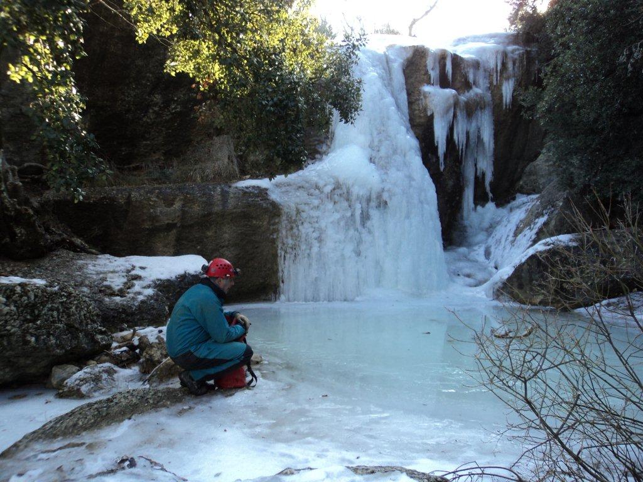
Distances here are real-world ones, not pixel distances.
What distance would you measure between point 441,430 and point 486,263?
33.6 feet

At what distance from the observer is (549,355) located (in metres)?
5.30

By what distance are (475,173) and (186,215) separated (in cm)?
928

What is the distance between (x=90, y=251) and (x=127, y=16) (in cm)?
573

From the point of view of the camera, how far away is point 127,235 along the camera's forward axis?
351 inches

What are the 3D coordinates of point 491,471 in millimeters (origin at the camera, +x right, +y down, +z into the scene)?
(939, 1268, 2561)

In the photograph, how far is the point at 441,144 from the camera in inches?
525

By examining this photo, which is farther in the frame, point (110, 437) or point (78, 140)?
point (78, 140)

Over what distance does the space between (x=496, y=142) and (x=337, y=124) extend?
553 cm

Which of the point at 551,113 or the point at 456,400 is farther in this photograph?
the point at 551,113

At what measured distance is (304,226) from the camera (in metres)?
10.4

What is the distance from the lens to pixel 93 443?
2.70 metres

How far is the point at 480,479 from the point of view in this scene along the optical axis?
241cm

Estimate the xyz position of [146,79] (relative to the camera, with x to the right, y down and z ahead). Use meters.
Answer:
(-4.11, -3.80, 10.92)

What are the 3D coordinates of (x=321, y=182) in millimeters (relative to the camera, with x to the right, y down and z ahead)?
(-7, -1379, 10914)

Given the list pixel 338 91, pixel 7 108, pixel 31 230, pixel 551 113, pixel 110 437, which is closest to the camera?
pixel 110 437

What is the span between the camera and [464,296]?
10.5m

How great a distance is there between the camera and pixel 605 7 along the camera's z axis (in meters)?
8.18

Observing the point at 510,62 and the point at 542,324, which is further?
the point at 510,62

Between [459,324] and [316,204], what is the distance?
4.58 metres

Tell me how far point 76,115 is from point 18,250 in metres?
2.12

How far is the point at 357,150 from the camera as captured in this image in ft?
38.5

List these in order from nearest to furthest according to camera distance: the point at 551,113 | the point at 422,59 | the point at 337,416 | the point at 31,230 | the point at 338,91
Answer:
1. the point at 337,416
2. the point at 31,230
3. the point at 338,91
4. the point at 551,113
5. the point at 422,59
